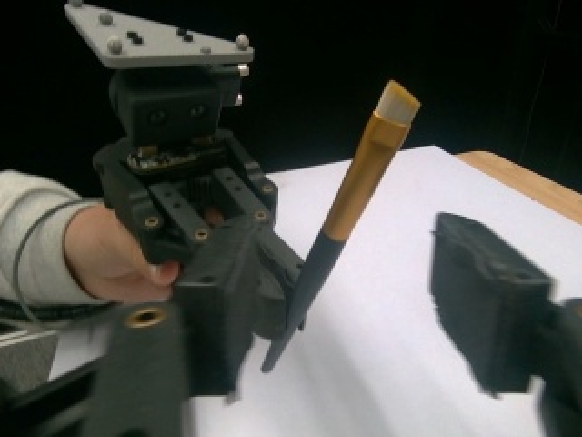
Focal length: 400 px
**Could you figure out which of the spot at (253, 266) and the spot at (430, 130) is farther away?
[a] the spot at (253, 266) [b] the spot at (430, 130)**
[b] the spot at (430, 130)

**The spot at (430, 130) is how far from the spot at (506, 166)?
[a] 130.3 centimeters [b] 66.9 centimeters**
[b] 66.9 centimeters

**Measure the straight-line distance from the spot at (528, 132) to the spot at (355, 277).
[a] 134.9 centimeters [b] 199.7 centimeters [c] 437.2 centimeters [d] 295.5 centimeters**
[a] 134.9 centimeters

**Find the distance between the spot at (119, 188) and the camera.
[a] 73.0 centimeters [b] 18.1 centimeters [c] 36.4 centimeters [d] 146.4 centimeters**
[b] 18.1 centimeters

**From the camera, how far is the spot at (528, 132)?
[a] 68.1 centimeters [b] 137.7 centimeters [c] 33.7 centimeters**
[b] 137.7 centimeters

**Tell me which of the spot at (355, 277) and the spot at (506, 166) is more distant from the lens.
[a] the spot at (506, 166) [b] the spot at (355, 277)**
[a] the spot at (506, 166)

